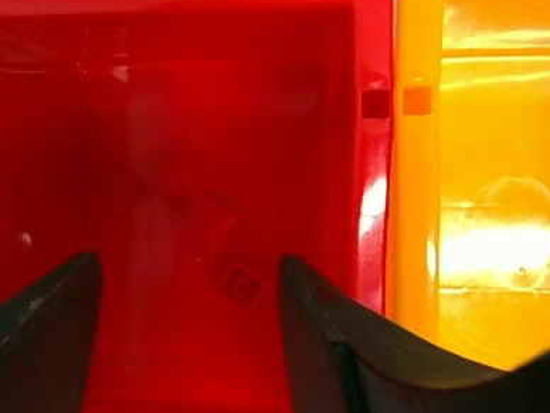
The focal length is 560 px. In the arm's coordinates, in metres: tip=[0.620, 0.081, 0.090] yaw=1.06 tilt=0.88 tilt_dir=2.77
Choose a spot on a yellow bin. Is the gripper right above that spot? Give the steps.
Yellow bin: pixel (523, 251)
Where the gripper would land: (225, 240)
Gap right in the image ≈ 0.113 m
Gap up in the image ≈ -0.003 m
Image right, in the arm's axes = (cos(yaw), sin(yaw)) = (cos(1.06), sin(1.06)) = (0.489, 0.872)
Image up, in the arm's axes = (-sin(yaw), cos(yaw)) = (-0.872, 0.489)
Move = gap right * image right + gap up * image up = 0.113 * (0.489, 0.872) + (-0.003) * (-0.872, 0.489) = (0.058, 0.097) m
New position = tip + move = (0.620, 0.081) + (0.058, 0.097) = (0.678, 0.178) m
Distance to move = sqrt(0.058^2 + 0.097^2) = 0.113 m
Lined up (within 0.02 m)? 0.113 >= 0.02, so no
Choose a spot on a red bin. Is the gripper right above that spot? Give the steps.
Red bin: pixel (186, 128)
Where the gripper would land: (225, 240)
Gap right in the image ≈ -0.015 m
Gap up in the image ≈ 0.045 m
Image right, in the arm's axes = (cos(yaw), sin(yaw)) = (cos(1.06), sin(1.06)) = (0.489, 0.872)
Image up, in the arm's axes = (-sin(yaw), cos(yaw)) = (-0.872, 0.489)
Move = gap right * image right + gap up * image up = -0.015 * (0.489, 0.872) + 0.045 * (-0.872, 0.489) = (-0.047, 0.009) m
New position = tip + move = (0.620, 0.081) + (-0.047, 0.009) = (0.573, 0.090) m
Distance to move = sqrt((-0.047)^2 + 0.009^2) = 0.048 m
Lined up (within 0.02 m)? 0.048 >= 0.02, so no
